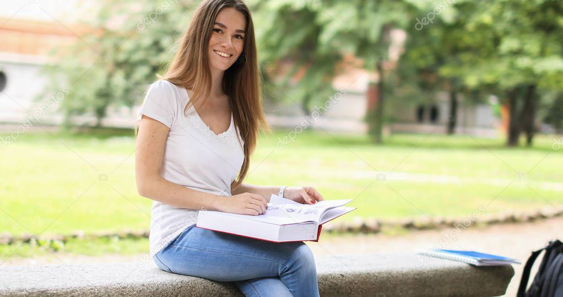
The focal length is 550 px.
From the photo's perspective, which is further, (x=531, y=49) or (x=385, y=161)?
(x=531, y=49)

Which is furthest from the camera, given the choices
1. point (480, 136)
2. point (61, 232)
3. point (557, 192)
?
point (480, 136)

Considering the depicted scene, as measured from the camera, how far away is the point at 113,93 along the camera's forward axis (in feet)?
44.8

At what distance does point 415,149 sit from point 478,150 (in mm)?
1880

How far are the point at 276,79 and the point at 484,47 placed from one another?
5894 millimetres

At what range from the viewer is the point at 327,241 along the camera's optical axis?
15.7ft

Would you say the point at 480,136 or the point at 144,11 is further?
the point at 480,136

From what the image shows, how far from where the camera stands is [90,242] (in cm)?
412

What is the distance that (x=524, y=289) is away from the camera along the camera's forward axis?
233 centimetres

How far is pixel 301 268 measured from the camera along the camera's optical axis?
5.28 feet

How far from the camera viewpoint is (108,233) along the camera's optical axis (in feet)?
14.0

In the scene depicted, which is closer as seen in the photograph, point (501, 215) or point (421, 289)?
point (421, 289)

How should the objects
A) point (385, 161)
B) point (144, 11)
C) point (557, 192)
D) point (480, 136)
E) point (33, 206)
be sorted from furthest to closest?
point (480, 136), point (144, 11), point (385, 161), point (557, 192), point (33, 206)

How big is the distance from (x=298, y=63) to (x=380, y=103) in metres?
2.57

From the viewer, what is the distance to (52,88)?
46.7 feet

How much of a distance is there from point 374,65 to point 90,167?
8318 millimetres

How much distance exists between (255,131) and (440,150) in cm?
1165

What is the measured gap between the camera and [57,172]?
23.9 ft

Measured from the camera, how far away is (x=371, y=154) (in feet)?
37.2

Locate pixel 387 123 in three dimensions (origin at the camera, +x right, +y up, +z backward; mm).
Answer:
(3054, 730, -15750)

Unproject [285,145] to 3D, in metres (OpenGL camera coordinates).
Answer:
(0.09, 0.08, -12.54)

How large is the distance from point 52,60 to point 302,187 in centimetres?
1414

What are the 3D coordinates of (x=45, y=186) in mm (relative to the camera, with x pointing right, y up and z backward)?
(-2660, -429, -6176)
